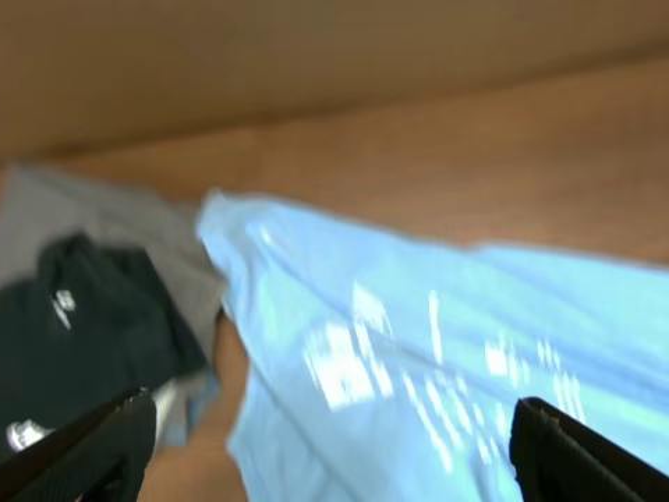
Compare point [166, 343] with point [524, 460]: which one is closer to the camera? Answer: Point [524, 460]
How far from point [591, 456] is point [530, 335]? Answer: ~456 mm
I want to know how far point [151, 274] is from the camera. Answer: ~426 mm
Can you see whether point [598, 46] or point [591, 456] is farther from the camera? Answer: Point [598, 46]
Given point [530, 335] and point [457, 161], return the one closer to the camera. Answer: Point [530, 335]
Measure the straight-line distance from point [457, 161] to point [524, 460]. Answer: ~508 mm
